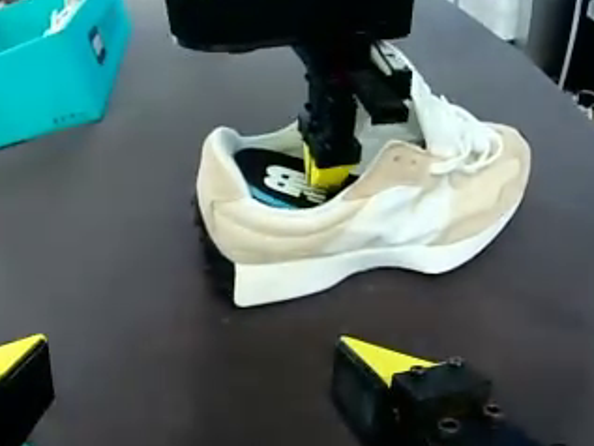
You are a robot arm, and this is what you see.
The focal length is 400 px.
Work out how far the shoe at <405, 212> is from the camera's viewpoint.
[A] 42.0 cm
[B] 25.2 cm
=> [B]
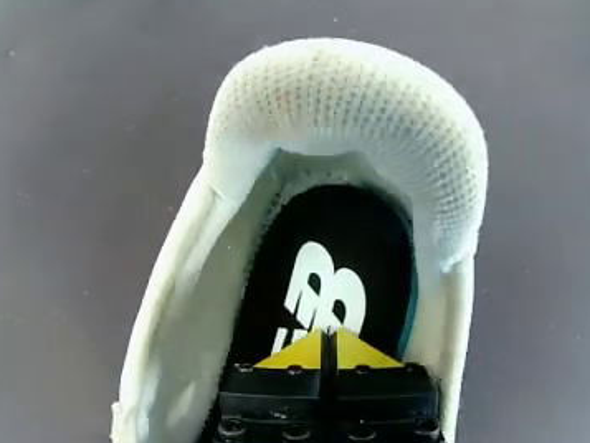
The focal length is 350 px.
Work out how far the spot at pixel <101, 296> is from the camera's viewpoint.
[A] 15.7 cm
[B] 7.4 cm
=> [A]
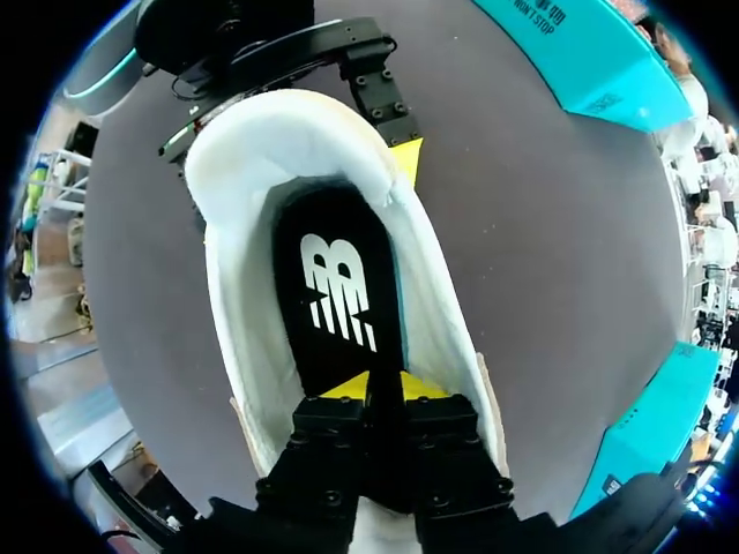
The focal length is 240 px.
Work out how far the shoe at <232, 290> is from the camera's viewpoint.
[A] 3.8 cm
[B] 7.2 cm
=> [B]
